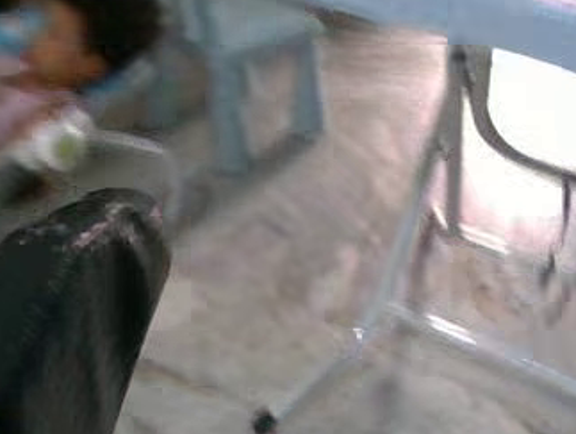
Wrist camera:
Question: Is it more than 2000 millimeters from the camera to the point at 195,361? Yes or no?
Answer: No

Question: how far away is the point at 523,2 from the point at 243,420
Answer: 767 millimeters

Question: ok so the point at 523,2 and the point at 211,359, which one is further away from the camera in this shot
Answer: The point at 211,359

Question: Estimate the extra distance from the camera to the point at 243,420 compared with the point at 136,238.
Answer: 980 millimeters

